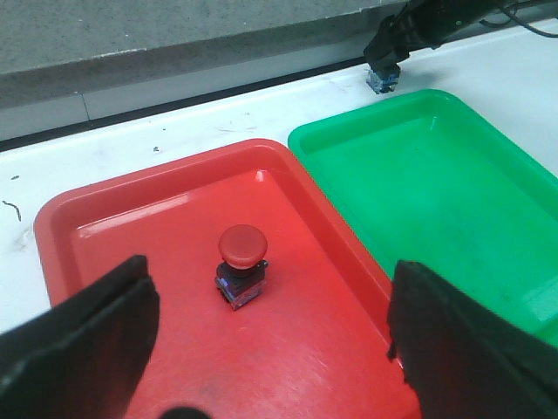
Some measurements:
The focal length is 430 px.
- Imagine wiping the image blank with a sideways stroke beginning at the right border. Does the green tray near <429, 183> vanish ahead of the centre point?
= yes
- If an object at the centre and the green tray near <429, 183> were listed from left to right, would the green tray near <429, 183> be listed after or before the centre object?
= after
